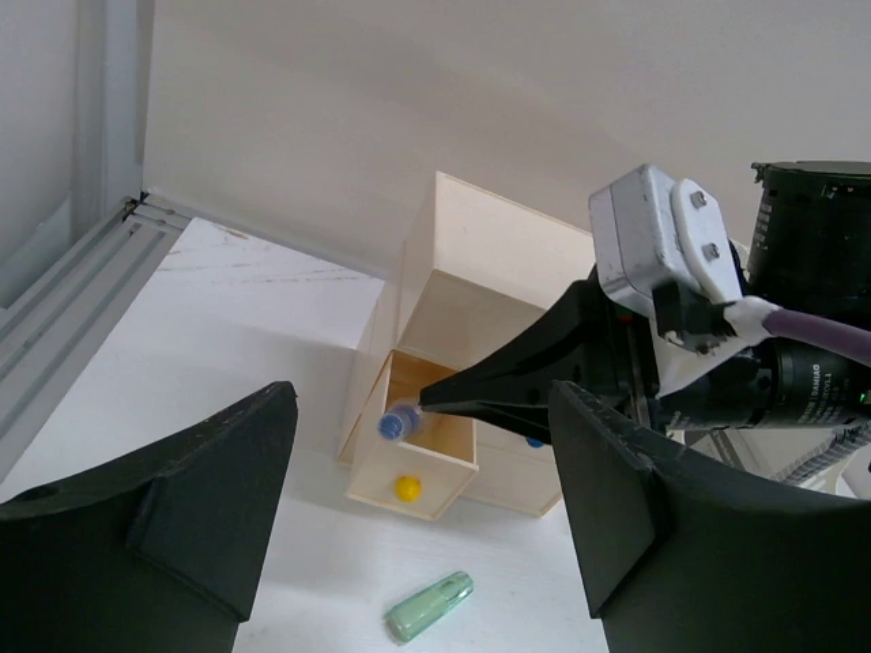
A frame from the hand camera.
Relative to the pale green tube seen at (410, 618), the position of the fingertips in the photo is higher.
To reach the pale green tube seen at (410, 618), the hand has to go left.
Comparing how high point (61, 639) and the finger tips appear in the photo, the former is lower.
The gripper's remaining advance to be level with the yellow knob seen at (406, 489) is 7 centimeters.
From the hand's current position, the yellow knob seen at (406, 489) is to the left.
